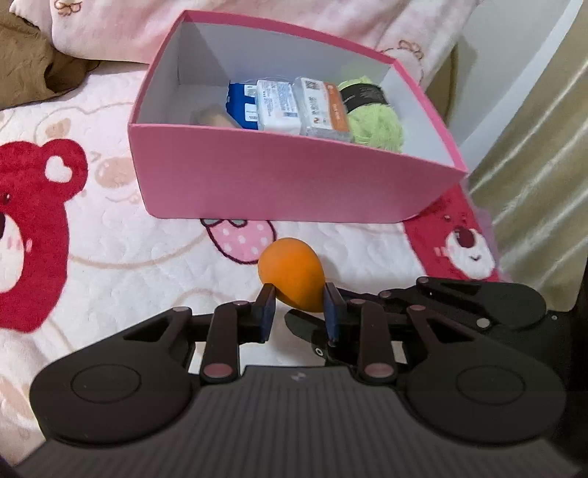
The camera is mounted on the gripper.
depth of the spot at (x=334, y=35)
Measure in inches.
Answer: 11.7 inches.
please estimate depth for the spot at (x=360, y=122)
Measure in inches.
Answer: 11.4 inches.
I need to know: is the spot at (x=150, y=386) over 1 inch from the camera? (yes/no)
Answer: Yes.
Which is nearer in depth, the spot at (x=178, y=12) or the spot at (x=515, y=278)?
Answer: The spot at (x=178, y=12).
